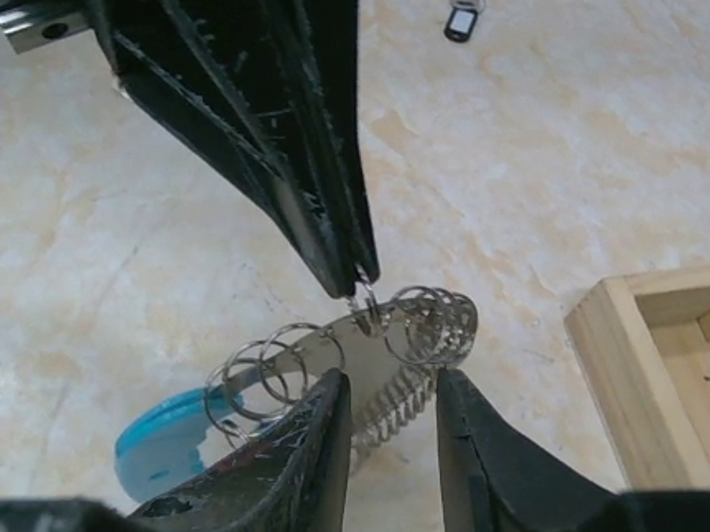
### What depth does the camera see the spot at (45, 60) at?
Close to 43.0cm.

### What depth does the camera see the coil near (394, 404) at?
Close to 19.3cm.

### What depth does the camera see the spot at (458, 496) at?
Close to 10.0cm.

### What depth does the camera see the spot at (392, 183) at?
Close to 42.5cm.

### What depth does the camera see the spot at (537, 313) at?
Close to 38.9cm.

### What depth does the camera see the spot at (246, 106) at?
Close to 13.0cm.

